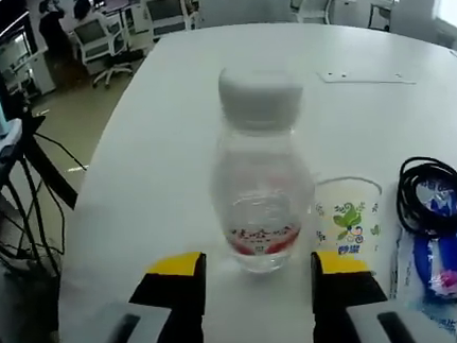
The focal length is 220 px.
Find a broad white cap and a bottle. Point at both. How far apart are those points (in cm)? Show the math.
Broad white cap: pixel (260, 100), depth ≈ 7.2 cm
Bottle: pixel (263, 185), depth ≈ 9.5 cm
Offset in the image plane ≈ 3.1 cm
Depth offset = 9.5 - 7.2 = 2.3 cm
Distance = √(offset in the image plane² + depth offset²) = √(3.1² + 2.3²) = 3.9 cm
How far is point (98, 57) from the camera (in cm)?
192.9
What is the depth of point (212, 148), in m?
0.302
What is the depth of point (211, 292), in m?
0.170
